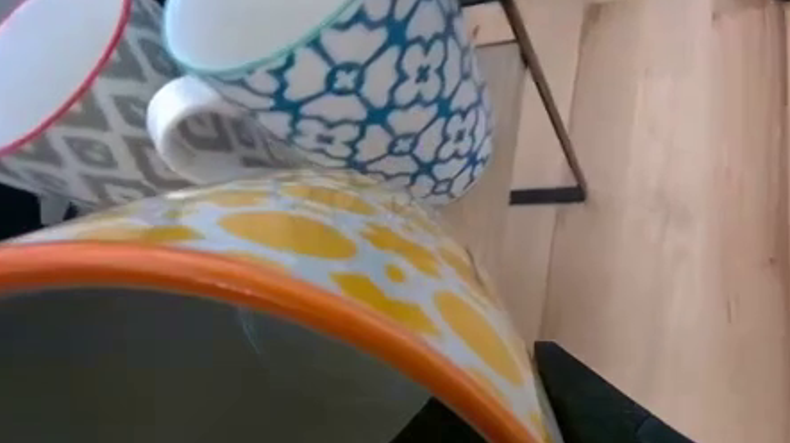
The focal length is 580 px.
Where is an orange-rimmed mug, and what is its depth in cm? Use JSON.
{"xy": [210, 338], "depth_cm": 14.6}
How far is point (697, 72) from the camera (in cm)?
39.4
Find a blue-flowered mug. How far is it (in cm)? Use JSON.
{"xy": [317, 40], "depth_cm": 15.3}
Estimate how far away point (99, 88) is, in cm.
18.6
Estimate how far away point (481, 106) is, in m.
0.213
